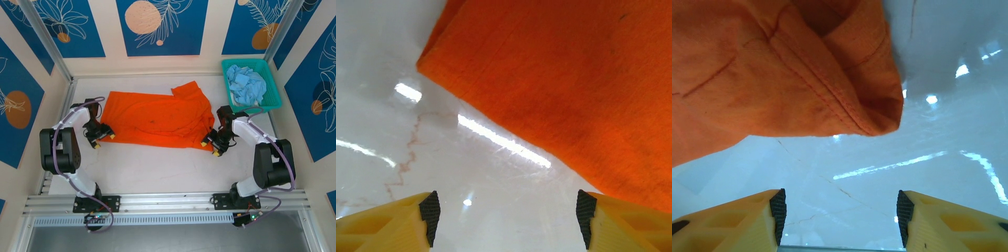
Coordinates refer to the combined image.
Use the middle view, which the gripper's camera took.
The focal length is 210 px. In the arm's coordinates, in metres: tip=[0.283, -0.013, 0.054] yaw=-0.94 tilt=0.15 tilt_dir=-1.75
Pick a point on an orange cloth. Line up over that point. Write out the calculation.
Orange cloth: pixel (567, 78)
Going straight down, the gripper lands at: (501, 152)
Offset right in the image ≈ 0.032 m
Offset up in the image ≈ 0.046 m
Image right, in the arm's axes = (cos(yaw), sin(yaw)) = (cos(-0.94), sin(-0.94)) = (0.590, -0.808)
Image up, in the arm's axes = (-sin(yaw), cos(yaw)) = (0.808, 0.590)
Move = offset right × image right + offset up × image up = 0.032 × (0.590, -0.808) + 0.046 × (0.808, 0.590) = (0.056, 0.001) m
New position = tip + move = (0.283, -0.013) + (0.056, 0.001) = (0.339, -0.012) m
Length of the move = √(0.056² + 0.001²) = 0.056 m
Lined up to begin with (within 0.02 m)? 0.056 ≥ 0.02, so no
